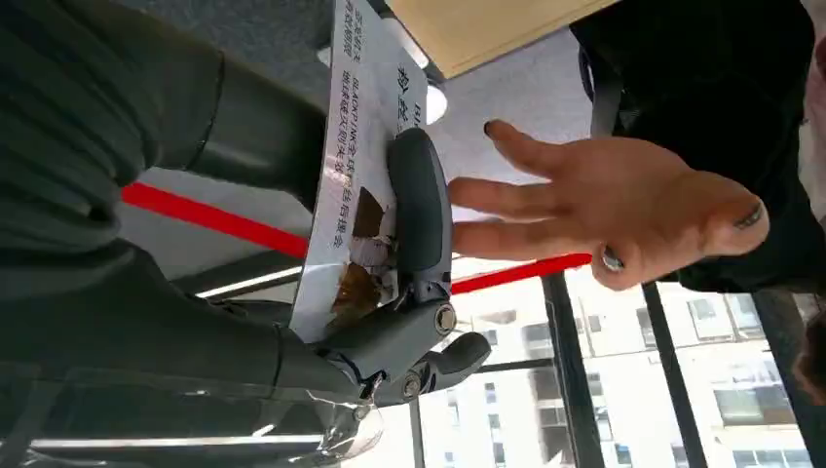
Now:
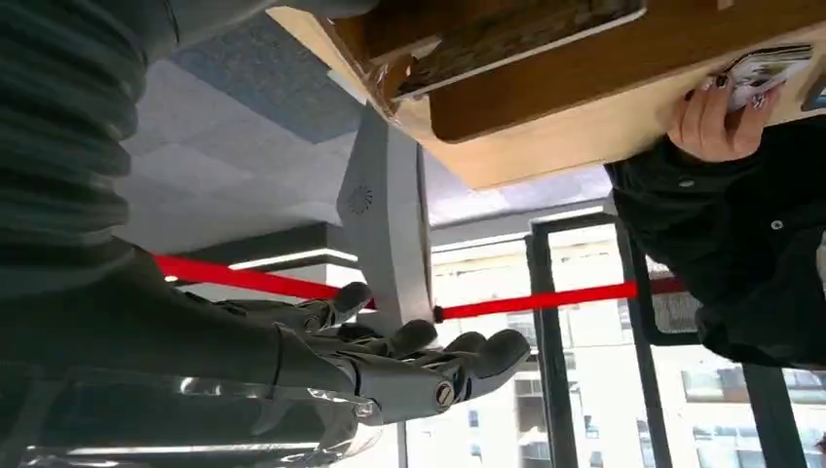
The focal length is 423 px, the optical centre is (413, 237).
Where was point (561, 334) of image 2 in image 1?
[582, 354]
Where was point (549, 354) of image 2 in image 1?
[571, 375]
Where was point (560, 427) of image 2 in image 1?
[587, 455]
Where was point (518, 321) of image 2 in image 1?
[536, 343]
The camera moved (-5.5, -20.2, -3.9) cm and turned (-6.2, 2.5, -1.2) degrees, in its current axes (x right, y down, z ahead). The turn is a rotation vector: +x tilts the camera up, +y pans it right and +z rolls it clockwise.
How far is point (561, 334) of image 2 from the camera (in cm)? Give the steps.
Match in image 1: (582, 354)
Lens distortion: small
Corrected for the turn = (582, 354) rotated by (6.2, -2.5, 1.2) degrees = (555, 308)
Shift in y = 308 - 334 = -26 px
Pixels from centre = 308 - 237 = 71 px
Depth = (focal length * move down - pixels from centre * move ahead) / shift = (423 * (-20.2) - 71 * (-3.9)) / (-26) = (-8544.6 - (-276.9)) / (-26) = -8267.7 / (-26) = 318.0 cm
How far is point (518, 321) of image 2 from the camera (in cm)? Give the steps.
Match in image 1: (536, 343)
Lens distortion: small
Corrected for the turn = (536, 343) rotated by (6.2, -2.5, 1.2) degrees = (512, 297)
Shift in y = 297 - 321 = -24 px
Pixels from centre = 297 - 237 = 60 px
Depth = (focal length * move down - pixels from centre * move ahead) / shift = (423 * (-20.2) - 60 * (-3.9)) / (-24) = (-8544.6 - (-234)) / (-24) = -8310.6 / (-24) = 346.3 cm
